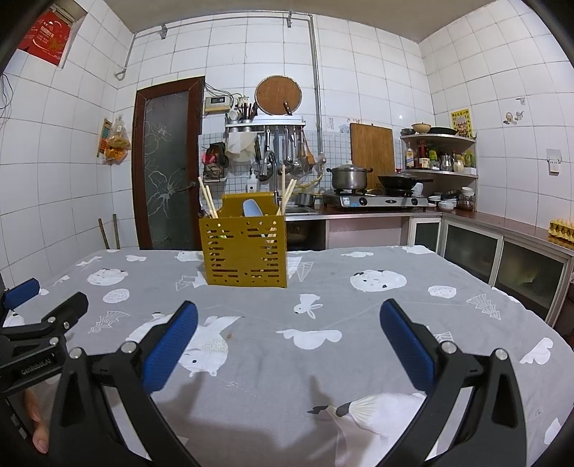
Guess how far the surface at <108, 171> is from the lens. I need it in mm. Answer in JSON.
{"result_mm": 1375}
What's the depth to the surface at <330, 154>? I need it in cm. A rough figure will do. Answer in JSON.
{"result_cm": 167}
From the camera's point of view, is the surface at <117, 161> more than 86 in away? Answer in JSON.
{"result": false}
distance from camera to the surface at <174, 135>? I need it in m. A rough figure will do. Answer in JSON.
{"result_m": 1.48}
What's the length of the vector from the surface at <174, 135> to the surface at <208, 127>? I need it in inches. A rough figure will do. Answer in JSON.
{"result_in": 12}
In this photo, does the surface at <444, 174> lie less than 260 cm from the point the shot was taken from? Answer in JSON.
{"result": true}
